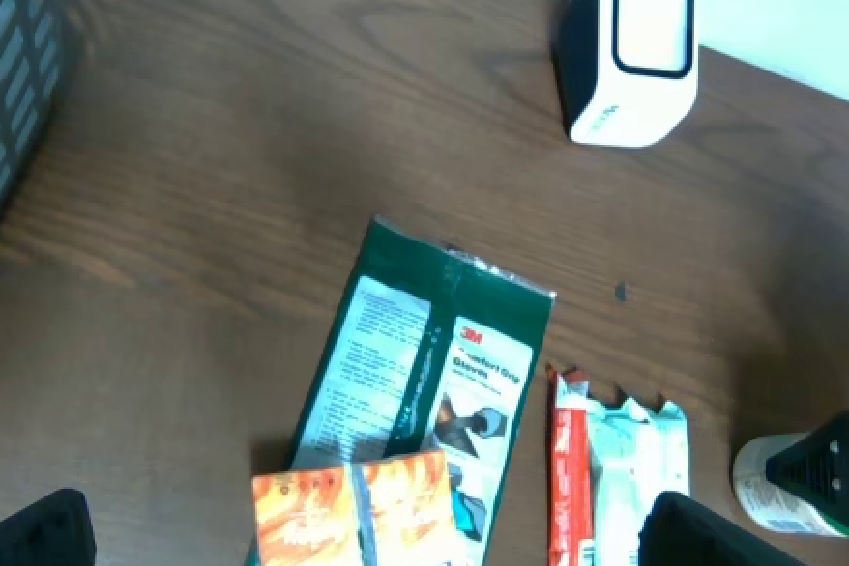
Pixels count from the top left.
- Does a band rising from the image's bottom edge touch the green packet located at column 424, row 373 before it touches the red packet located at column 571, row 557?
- No
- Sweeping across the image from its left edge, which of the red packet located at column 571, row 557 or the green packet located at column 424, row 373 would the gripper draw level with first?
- The green packet
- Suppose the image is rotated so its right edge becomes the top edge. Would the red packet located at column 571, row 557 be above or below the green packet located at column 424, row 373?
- Above
